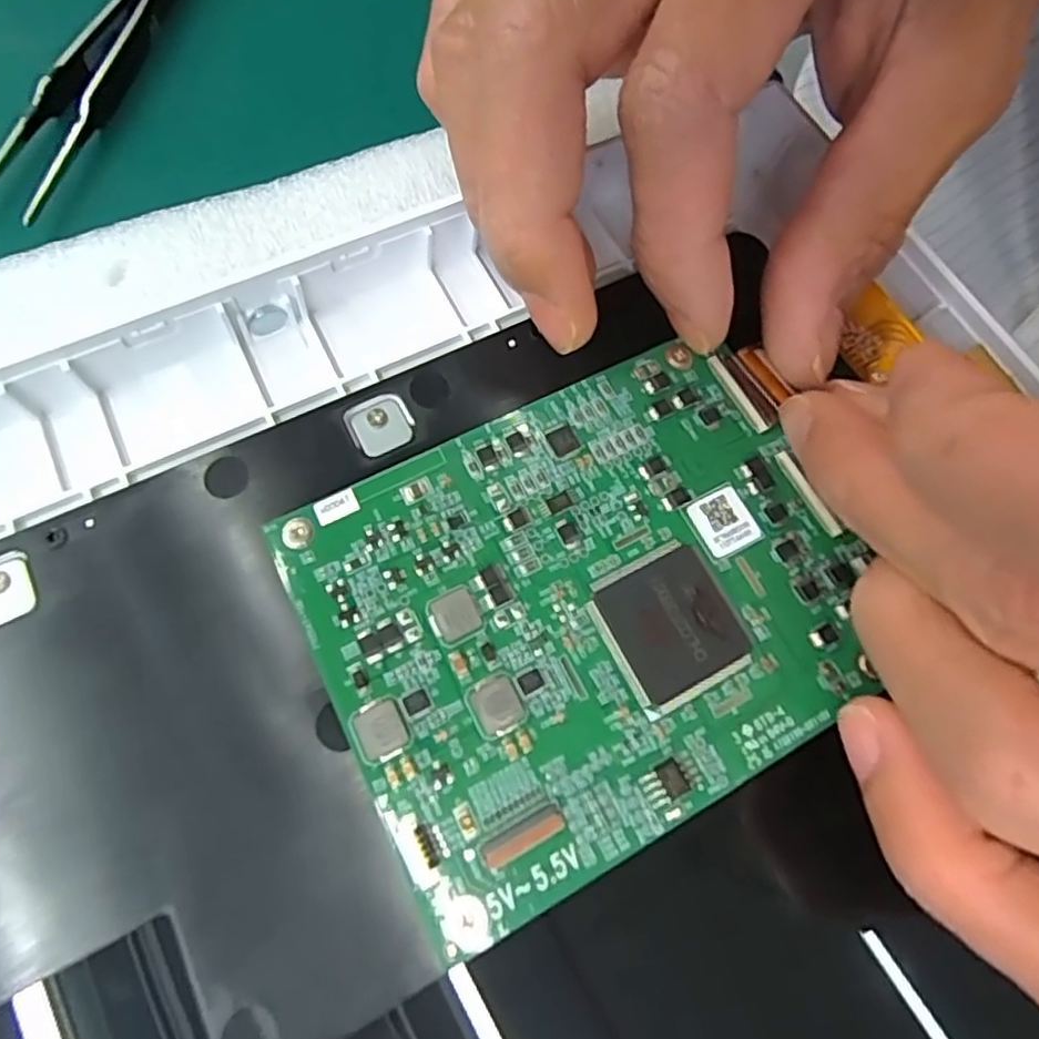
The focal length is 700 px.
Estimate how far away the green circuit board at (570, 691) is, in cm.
11.7
